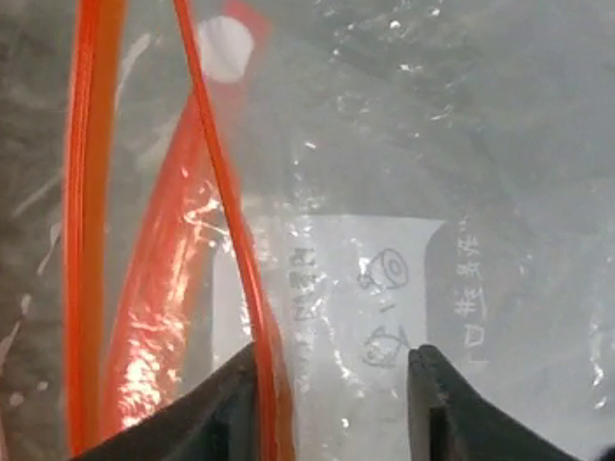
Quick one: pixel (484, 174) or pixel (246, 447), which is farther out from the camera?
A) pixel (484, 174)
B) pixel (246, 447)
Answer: A)
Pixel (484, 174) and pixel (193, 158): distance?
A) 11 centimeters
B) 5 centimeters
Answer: A)
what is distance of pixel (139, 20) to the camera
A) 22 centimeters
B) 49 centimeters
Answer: A)
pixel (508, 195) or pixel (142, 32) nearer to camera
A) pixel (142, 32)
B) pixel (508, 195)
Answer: A)
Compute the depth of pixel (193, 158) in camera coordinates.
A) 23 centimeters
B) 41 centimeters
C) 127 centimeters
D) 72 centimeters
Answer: A)
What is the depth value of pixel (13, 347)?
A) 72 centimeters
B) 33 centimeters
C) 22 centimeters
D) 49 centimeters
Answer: C)
